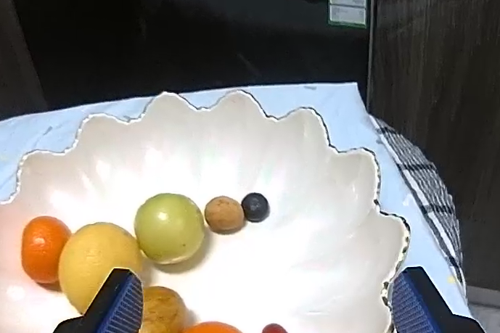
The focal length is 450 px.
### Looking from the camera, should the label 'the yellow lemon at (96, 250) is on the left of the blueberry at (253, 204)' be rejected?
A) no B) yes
A) no

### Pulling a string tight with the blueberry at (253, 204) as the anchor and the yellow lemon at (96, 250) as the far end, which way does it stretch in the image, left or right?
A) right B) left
B) left

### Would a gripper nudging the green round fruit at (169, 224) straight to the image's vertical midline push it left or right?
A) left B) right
B) right

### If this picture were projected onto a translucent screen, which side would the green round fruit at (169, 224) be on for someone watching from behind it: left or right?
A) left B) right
B) right

